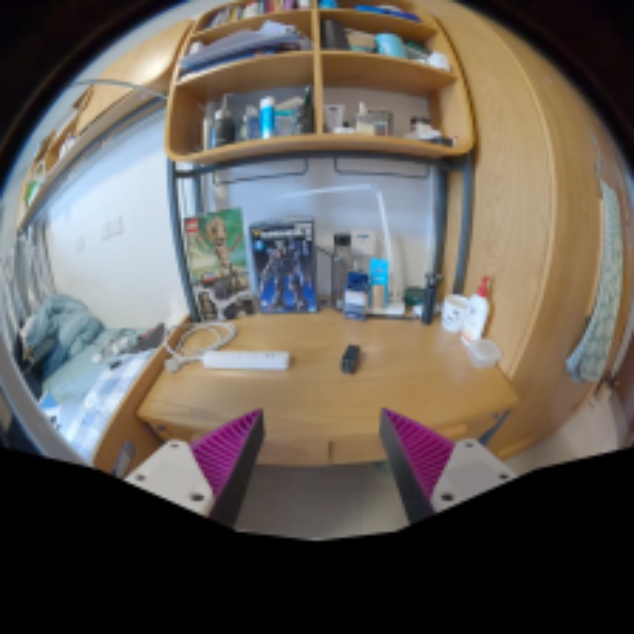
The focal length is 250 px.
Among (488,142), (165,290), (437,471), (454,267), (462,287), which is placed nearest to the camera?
(437,471)

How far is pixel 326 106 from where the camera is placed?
0.476 m

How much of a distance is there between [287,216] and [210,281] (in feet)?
1.159

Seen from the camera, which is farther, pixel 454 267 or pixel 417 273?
pixel 417 273

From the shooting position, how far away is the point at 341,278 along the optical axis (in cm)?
77.5

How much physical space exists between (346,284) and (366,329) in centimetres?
15.2

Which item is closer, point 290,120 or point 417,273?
point 290,120

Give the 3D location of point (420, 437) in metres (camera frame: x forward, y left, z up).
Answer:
(0.105, -0.051, -0.060)

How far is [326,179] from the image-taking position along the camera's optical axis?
77.0 centimetres

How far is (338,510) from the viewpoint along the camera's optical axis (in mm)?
799

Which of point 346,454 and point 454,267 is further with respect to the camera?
point 454,267

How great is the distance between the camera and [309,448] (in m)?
0.436

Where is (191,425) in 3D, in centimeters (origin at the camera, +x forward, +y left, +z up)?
(42.4, 26.0, -22.6)

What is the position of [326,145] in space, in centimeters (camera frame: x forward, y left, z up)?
(55.2, -2.5, 45.9)

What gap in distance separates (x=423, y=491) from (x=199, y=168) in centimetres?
89.2

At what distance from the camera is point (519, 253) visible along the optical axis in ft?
1.378

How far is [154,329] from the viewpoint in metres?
1.028

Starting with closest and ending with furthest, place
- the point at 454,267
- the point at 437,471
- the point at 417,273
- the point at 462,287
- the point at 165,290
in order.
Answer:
the point at 437,471, the point at 462,287, the point at 454,267, the point at 417,273, the point at 165,290

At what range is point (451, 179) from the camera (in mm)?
666

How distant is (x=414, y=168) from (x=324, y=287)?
577mm

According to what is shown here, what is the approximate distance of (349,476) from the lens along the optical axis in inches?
37.63

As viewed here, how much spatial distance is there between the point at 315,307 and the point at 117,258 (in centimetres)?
102.6

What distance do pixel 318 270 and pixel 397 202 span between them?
0.394 meters
